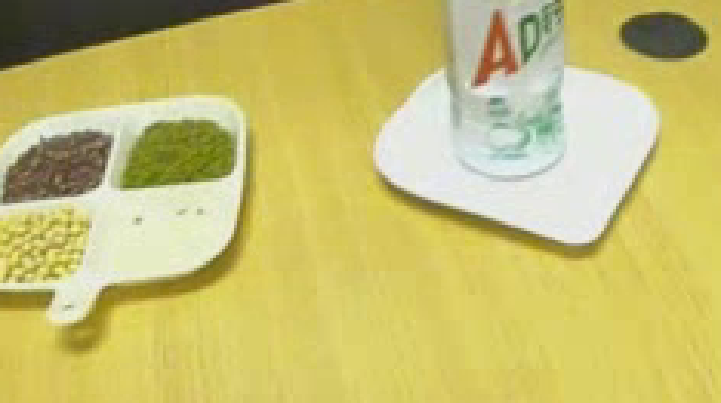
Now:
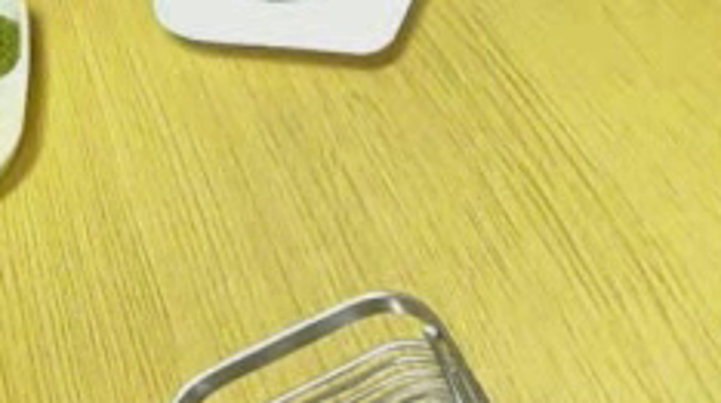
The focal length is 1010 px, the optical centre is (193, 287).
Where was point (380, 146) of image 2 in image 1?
[571, 324]
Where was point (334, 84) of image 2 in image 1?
[533, 263]
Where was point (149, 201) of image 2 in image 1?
[348, 323]
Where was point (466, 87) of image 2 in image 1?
[650, 290]
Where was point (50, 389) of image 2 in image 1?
out of view
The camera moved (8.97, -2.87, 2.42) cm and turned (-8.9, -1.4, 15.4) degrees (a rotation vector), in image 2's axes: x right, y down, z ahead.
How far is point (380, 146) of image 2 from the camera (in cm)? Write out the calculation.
In image 1: (571, 324)
Lens distortion: too large to triangulate
Estimated depth ≈ 37.5 cm
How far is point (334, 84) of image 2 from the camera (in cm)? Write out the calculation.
In image 1: (533, 263)
Lens distortion: too large to triangulate
Estimated depth ≈ 40.4 cm
